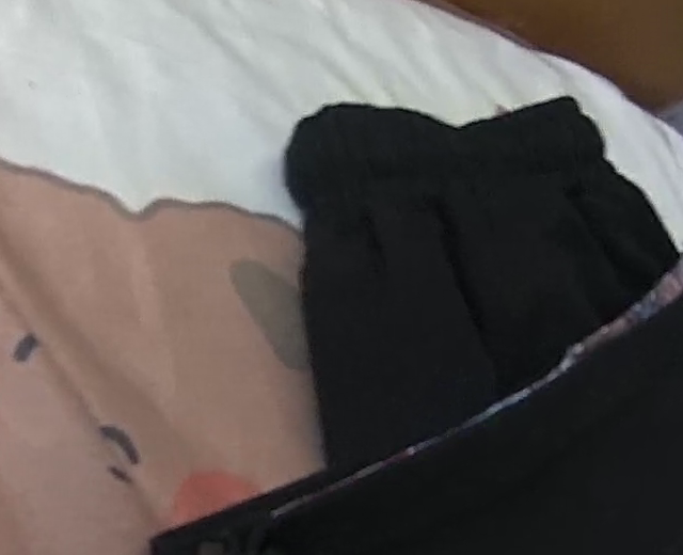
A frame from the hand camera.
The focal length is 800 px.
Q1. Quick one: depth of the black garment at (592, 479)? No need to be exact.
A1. 23 centimetres

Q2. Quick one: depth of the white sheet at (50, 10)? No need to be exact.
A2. 24 centimetres

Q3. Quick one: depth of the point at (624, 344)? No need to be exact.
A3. 25 centimetres

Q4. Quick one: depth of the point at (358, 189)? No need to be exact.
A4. 23 centimetres

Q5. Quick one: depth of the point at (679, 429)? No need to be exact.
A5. 25 centimetres

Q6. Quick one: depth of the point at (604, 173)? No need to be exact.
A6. 30 centimetres

